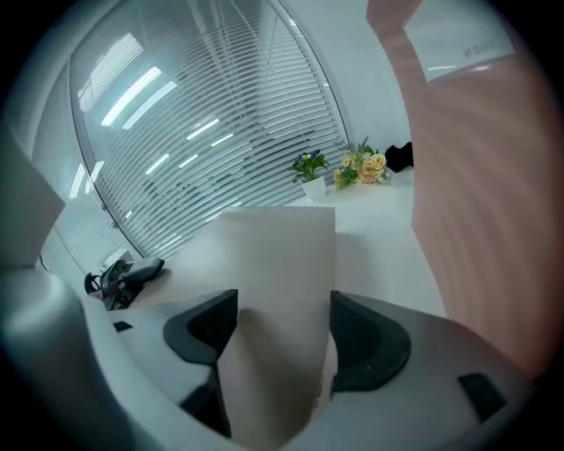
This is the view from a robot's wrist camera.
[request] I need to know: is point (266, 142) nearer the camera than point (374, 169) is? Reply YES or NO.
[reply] NO
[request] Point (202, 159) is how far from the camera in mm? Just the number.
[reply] 397
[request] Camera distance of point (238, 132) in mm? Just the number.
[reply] 382
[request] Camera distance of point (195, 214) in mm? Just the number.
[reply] 473
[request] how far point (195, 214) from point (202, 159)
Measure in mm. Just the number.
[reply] 211
